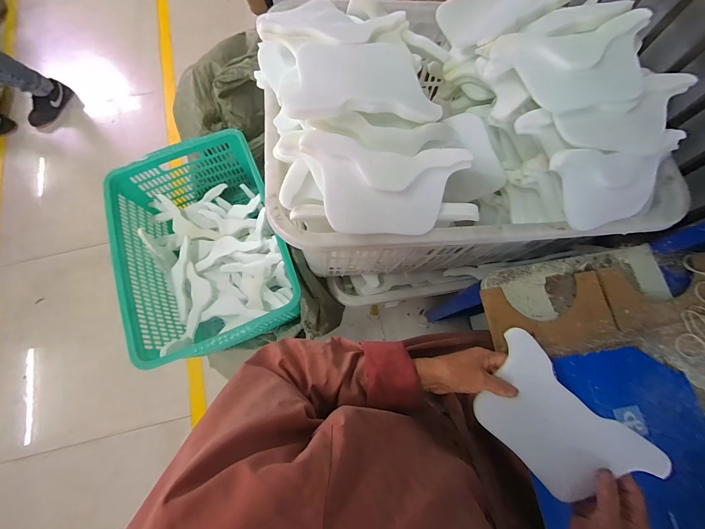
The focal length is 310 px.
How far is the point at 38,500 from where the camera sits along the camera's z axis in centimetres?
109.5

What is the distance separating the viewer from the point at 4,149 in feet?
4.732

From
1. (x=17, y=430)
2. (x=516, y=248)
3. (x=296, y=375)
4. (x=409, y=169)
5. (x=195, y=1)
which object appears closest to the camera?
(x=296, y=375)

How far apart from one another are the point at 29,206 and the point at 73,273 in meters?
0.433

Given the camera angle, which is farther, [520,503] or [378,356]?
[520,503]

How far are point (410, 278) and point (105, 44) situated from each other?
2.024 meters

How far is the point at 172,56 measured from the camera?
1.543 m

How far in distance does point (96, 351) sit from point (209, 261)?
2.683ft

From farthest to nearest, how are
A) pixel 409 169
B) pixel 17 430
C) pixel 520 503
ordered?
pixel 17 430 > pixel 520 503 > pixel 409 169

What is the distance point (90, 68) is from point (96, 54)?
0.268 feet

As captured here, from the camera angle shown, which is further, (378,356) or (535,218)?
(535,218)

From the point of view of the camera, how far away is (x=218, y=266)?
92.6 centimetres

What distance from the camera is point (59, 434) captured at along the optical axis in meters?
1.181

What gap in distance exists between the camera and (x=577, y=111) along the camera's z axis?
1.630 feet

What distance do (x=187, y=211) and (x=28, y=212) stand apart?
998mm

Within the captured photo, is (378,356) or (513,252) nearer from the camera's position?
(378,356)

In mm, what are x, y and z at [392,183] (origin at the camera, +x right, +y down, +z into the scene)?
(60, -121, 462)

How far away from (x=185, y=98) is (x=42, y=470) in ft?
4.654

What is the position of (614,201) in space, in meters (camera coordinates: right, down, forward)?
(0.452, -0.108, 0.533)

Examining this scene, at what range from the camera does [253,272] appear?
876mm

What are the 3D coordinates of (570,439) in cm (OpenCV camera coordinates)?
(30.1, 24.1, 42.6)

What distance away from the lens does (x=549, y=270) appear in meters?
0.627

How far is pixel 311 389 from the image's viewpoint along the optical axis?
1.264 feet
